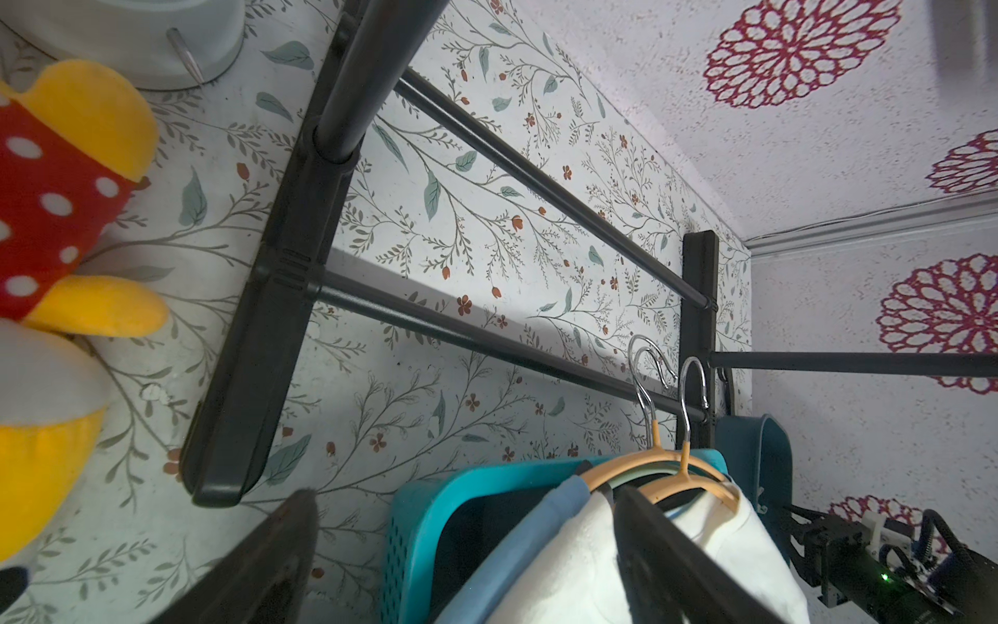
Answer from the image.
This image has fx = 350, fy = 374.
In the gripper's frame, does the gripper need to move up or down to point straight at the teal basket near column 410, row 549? Move down.
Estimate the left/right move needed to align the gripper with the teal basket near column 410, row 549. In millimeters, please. Roughly 27 mm to the left.
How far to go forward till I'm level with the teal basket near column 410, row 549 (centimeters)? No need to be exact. The teal basket near column 410, row 549 is 3 cm ahead.
